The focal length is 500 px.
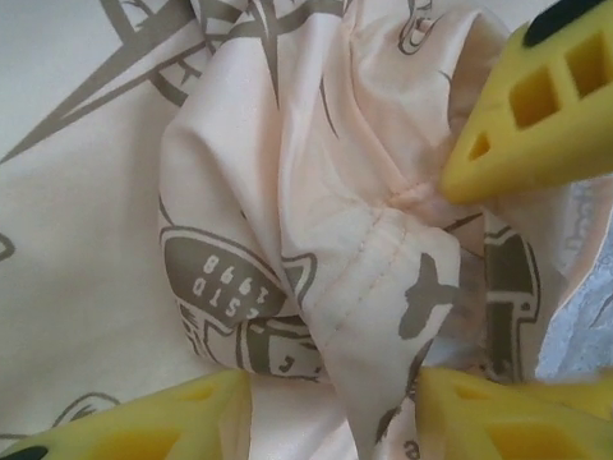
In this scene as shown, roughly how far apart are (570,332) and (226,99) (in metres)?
0.184

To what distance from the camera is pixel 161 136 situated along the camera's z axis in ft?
0.372

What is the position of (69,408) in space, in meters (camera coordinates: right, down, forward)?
(-0.051, 0.038, 0.111)

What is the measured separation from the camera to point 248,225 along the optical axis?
0.105 metres

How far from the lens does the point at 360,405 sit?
97 mm

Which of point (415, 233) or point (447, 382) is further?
point (415, 233)

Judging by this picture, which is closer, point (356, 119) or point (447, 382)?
point (447, 382)

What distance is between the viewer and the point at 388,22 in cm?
12.5

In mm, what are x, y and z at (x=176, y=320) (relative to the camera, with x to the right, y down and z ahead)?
(-31, 22, 123)

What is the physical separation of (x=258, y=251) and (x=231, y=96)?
32 millimetres

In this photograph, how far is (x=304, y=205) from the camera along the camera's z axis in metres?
0.101

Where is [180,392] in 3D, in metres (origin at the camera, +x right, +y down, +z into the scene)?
(-0.020, 0.026, 0.081)

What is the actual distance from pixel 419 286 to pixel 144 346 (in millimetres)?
66

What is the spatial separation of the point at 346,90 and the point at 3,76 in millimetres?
72

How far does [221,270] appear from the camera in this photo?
0.106m

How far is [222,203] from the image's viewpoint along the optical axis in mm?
105

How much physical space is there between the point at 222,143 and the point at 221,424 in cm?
5.1

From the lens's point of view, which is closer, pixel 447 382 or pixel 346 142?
pixel 447 382

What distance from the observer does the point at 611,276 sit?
0.738 ft

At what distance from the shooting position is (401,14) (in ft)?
0.420

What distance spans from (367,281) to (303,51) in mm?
49
